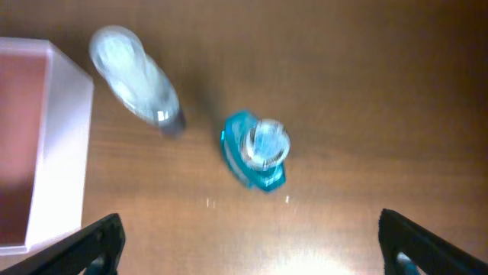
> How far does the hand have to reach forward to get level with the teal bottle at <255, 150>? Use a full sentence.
To be level with the teal bottle at <255, 150>, the gripper must still advance 7.8 cm.
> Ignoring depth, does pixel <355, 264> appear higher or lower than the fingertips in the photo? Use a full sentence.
Pixel <355, 264> is lower in the photo.
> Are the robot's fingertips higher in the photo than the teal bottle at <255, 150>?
No.
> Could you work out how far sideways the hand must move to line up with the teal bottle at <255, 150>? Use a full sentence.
The off-center distance of the teal bottle at <255, 150> from the gripper centerline is 0.9 cm to the right.
